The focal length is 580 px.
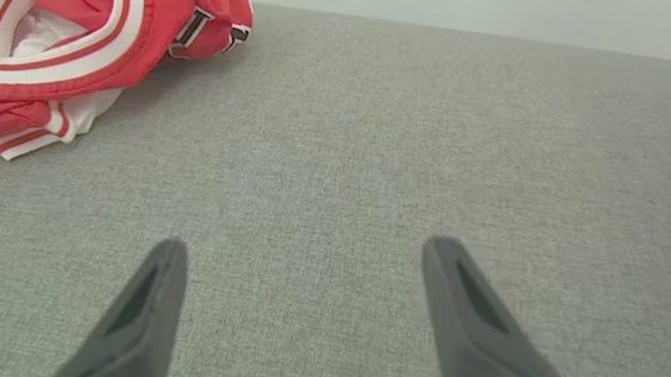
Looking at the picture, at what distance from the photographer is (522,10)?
643 millimetres

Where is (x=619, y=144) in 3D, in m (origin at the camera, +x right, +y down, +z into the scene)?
(0.152, -0.023, 0.319)

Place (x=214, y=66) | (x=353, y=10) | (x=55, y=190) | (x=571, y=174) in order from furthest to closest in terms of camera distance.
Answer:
(x=353, y=10) → (x=214, y=66) → (x=571, y=174) → (x=55, y=190)

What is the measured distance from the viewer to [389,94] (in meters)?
0.346

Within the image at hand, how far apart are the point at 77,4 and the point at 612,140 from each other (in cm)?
30.2

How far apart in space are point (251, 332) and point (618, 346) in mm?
135

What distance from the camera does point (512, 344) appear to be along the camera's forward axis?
8.1cm

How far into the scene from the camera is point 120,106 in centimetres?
31.9

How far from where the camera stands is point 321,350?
0.202 meters

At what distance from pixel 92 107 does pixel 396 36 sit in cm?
23.9

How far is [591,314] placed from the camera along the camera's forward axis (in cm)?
22.2

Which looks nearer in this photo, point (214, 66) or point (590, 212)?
point (590, 212)

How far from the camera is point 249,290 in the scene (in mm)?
219

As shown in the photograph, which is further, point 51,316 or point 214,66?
point 214,66

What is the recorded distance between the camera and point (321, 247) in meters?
0.237

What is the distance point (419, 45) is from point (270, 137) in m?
0.177

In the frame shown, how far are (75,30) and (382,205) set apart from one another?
0.617ft

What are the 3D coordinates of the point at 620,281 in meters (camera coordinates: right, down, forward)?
(0.115, 0.038, 0.236)

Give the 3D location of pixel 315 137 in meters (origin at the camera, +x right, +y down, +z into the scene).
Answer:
(-0.010, -0.026, 0.302)

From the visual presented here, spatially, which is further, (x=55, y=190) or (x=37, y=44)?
(x=37, y=44)

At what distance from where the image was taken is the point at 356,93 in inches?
13.61

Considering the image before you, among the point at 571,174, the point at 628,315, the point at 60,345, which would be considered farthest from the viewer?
the point at 571,174

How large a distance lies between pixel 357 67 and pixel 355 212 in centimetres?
15.1
